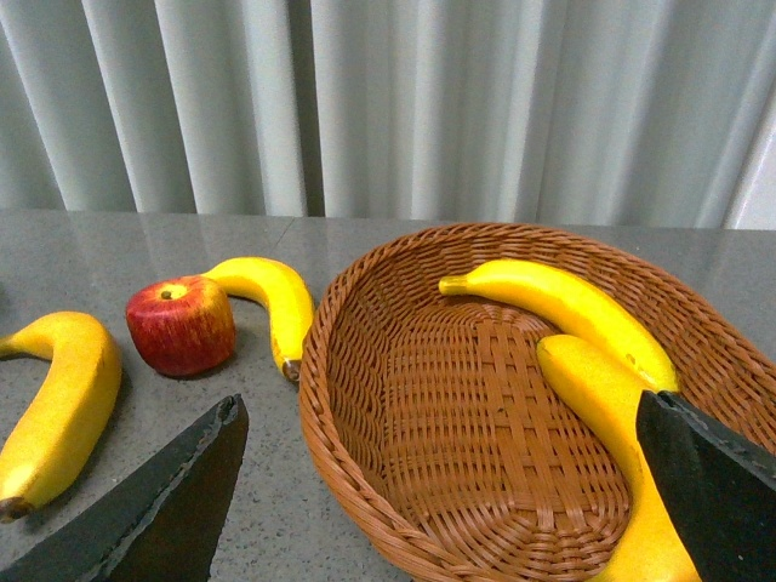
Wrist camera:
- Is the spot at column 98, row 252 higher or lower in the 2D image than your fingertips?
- The spot at column 98, row 252 is higher in the 2D image.
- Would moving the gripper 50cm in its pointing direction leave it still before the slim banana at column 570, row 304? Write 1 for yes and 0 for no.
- 0
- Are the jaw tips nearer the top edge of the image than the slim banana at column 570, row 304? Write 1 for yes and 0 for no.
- 0.
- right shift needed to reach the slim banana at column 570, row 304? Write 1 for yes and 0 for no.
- 1
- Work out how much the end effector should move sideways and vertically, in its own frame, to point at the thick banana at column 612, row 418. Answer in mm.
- Aligning the claw with the thick banana at column 612, row 418 in the tool frame takes 115mm to the right and 121mm down.
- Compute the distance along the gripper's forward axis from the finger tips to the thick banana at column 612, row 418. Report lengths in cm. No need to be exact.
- Depth-wise, along the approach, the thick banana at column 612, row 418 lies in front of the fingers by 12cm.
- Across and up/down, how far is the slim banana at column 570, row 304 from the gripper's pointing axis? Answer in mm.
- The alignment correction needed for the slim banana at column 570, row 304 in the gripper's own frame is 126mm to the right and 115mm down.
